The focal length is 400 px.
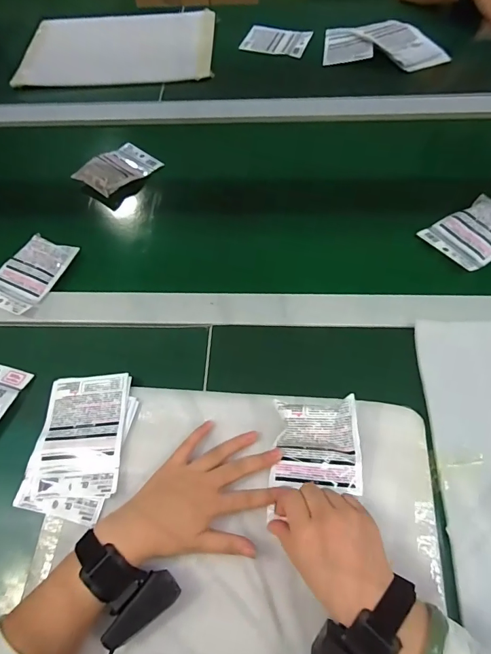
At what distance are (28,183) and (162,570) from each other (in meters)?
0.852

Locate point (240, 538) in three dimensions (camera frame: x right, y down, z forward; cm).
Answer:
(-0.5, 20.3, 38.0)

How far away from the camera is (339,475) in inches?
16.75

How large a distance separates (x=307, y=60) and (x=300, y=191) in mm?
425

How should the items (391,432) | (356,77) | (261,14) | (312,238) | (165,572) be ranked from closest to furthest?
(165,572) < (391,432) < (312,238) < (356,77) < (261,14)

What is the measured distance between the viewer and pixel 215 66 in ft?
2.763

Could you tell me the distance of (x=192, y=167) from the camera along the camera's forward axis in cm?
84.0

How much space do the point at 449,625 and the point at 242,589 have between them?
0.182 m

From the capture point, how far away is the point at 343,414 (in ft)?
1.392

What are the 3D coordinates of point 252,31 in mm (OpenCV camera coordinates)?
(17, -654, 911)

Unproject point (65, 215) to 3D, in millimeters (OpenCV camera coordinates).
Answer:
(-426, -262, 961)

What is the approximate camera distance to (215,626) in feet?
1.235

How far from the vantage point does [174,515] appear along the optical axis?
389 millimetres

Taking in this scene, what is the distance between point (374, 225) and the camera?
0.603m

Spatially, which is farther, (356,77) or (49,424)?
(356,77)

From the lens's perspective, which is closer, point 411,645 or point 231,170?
point 411,645

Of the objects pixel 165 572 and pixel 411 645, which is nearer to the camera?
pixel 411 645

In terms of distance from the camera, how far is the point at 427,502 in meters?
0.411

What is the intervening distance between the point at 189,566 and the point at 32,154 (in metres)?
0.884

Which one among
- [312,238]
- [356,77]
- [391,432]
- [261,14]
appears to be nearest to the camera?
[391,432]

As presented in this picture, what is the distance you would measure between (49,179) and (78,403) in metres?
0.660

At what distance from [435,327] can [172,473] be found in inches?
14.19

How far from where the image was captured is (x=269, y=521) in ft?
1.330
